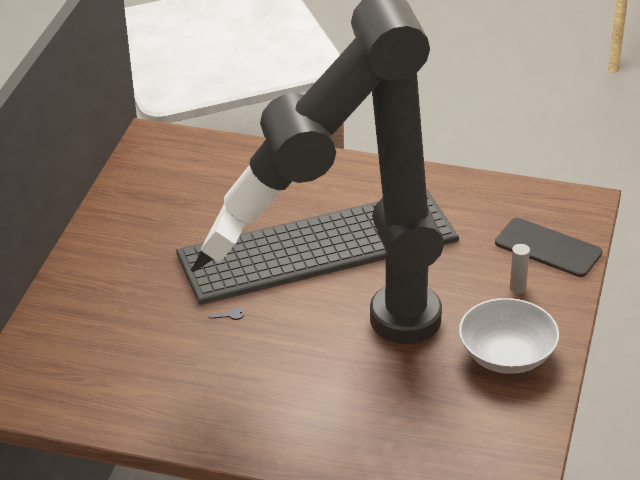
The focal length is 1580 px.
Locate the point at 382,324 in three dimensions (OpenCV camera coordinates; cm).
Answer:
(9.3, 12.6, 235.6)

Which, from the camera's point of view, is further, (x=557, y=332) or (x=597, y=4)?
(x=597, y=4)

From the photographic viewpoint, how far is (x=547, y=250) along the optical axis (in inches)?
99.01

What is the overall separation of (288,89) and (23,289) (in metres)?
0.921

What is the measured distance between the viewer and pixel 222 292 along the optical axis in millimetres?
2443

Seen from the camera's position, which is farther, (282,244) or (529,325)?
(282,244)

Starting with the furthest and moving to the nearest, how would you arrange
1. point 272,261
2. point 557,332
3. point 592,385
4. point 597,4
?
point 597,4 > point 592,385 > point 272,261 > point 557,332

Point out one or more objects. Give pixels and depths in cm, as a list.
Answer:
- cylinder (519, 268): 241.7 cm
- key (231, 314): 242.0 cm

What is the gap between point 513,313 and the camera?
2373mm

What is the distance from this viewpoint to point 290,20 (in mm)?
3383

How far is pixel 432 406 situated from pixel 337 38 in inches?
81.01

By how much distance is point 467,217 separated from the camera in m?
2.595

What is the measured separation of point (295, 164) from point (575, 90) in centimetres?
204.4

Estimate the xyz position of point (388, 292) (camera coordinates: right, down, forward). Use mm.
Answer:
(102, 78, 2349)

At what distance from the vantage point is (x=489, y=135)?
382.9cm

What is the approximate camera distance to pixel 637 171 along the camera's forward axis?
3709mm

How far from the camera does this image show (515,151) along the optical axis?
3778 millimetres

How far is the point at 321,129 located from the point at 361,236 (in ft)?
1.683
